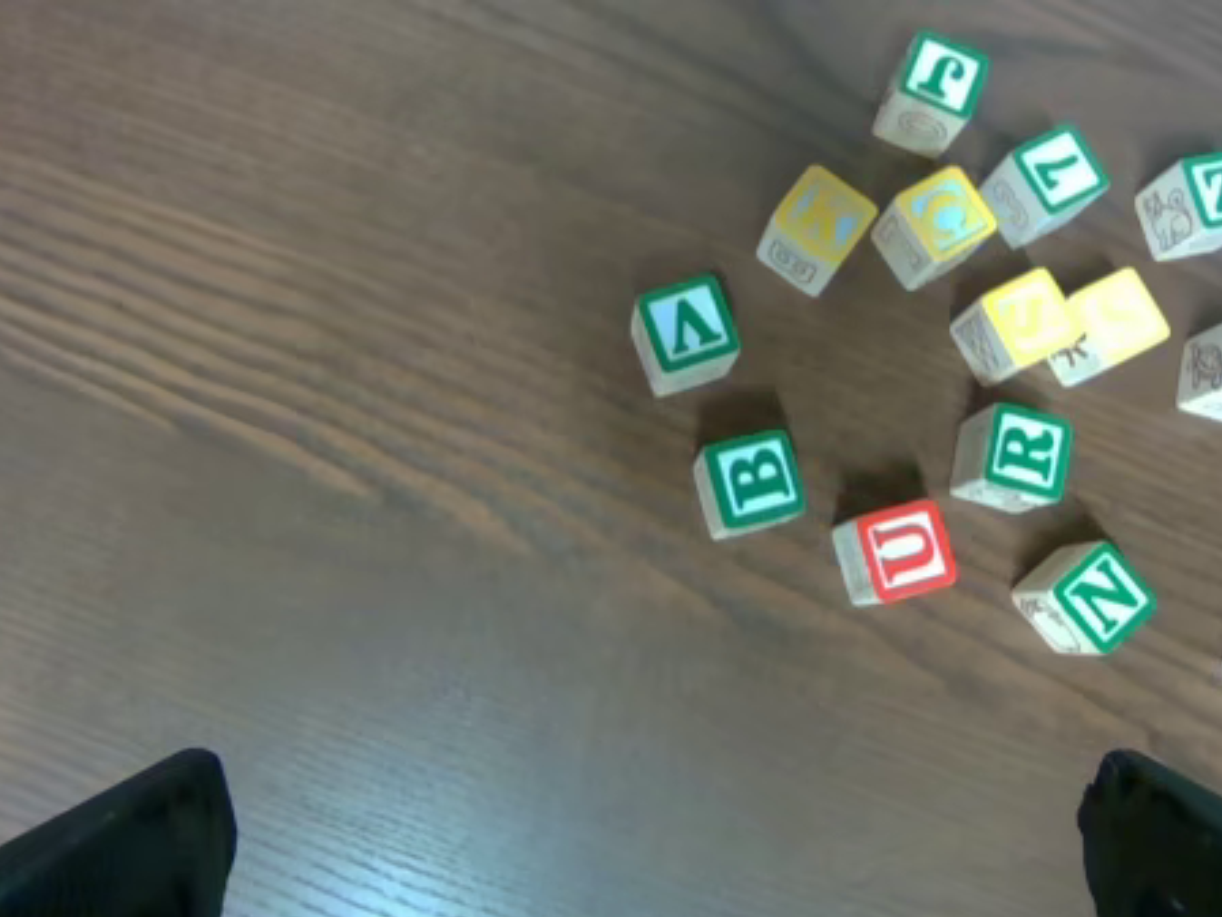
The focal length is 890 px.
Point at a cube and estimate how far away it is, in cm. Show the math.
Pixel: (1084, 597)
Edge pixels: (1043, 638), (1126, 563)
Size in the image = √((1126 − 1043)² + (638 − 563)²) = 112 px
Real size ≈ 3.9 cm
Distance from the camera = focal length × real size ÷ size in the image = 890 × 3.9 ÷ 112 = 31.0 cm
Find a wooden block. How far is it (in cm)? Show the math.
Pixel: (823, 216)
Edge pixels: (782, 273), (847, 186)
Size in the image = √((847 − 782)² + (273 − 186)²) = 109 px
Real size ≈ 3.9 cm
Distance from the camera = focal length × real size ÷ size in the image = 890 × 3.9 ÷ 109 = 31.8 cm
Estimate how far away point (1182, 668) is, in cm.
33.5
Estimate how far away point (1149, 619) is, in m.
0.337
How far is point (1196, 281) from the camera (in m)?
0.362
